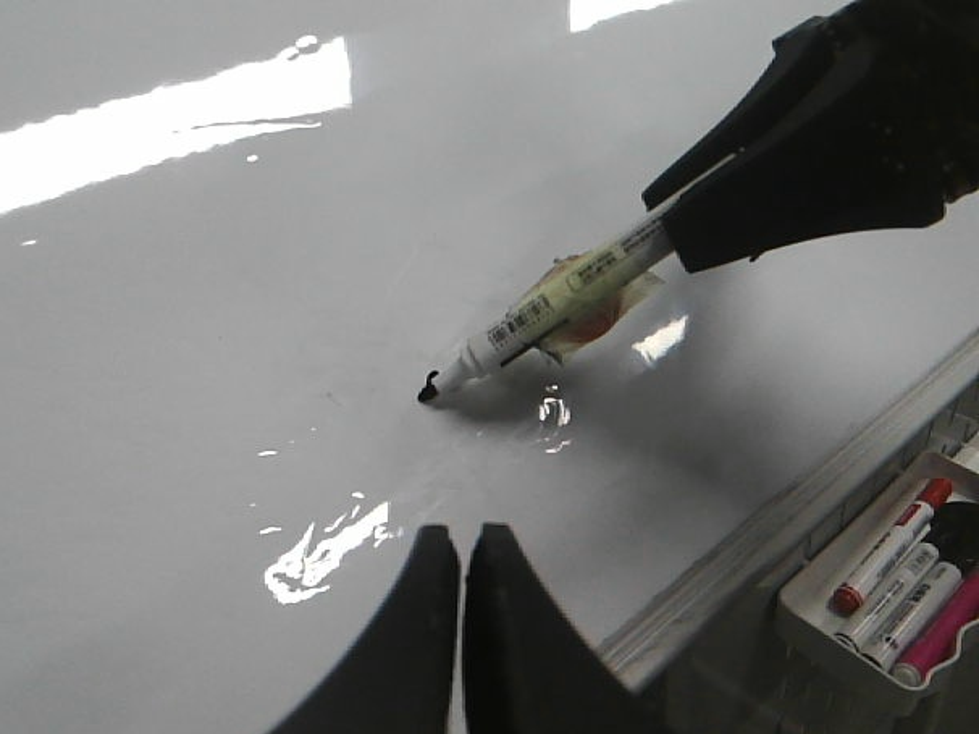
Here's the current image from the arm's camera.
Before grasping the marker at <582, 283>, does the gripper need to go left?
No
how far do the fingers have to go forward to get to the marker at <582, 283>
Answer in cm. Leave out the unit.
15.1
